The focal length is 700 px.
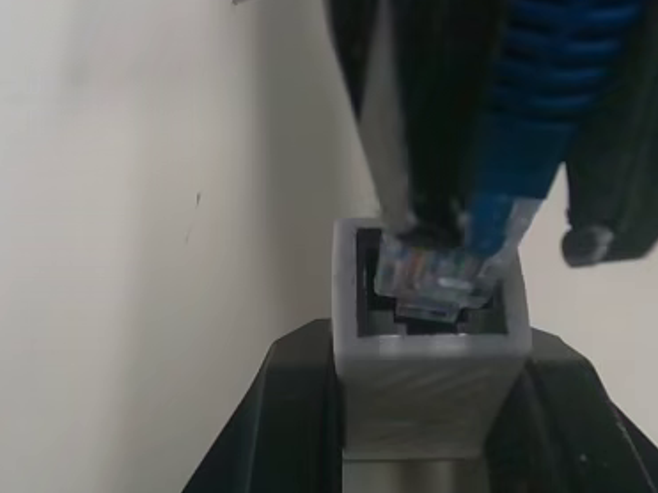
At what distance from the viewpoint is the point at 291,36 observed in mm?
142

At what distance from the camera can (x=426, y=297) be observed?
71 millimetres

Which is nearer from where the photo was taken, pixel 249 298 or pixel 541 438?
pixel 541 438

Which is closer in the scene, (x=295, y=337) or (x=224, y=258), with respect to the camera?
(x=295, y=337)

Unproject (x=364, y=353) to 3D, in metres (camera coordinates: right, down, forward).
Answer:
(0.004, 0.011, 0.072)

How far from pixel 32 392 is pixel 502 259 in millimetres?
79

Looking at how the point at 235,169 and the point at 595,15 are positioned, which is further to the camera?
the point at 235,169

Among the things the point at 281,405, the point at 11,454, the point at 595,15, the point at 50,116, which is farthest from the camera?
the point at 50,116

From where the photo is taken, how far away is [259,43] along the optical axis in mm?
142

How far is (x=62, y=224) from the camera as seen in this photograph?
0.409ft

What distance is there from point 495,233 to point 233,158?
7.6 centimetres

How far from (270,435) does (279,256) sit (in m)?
0.05

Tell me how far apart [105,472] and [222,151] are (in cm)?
5.9

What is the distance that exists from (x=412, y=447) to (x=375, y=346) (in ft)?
0.08

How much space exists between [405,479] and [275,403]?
3.1 centimetres

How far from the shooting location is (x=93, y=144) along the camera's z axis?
0.13 metres

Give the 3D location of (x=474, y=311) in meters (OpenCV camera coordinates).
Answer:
(0.015, 0.007, 0.073)

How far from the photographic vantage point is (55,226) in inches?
4.91

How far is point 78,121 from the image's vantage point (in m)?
0.14

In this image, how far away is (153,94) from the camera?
13.9cm

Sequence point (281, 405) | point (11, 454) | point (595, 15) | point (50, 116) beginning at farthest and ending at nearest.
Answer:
point (50, 116) → point (11, 454) → point (281, 405) → point (595, 15)

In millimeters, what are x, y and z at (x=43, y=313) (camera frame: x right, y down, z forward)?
(-47, 11, 116)

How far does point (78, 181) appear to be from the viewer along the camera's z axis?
12.9cm
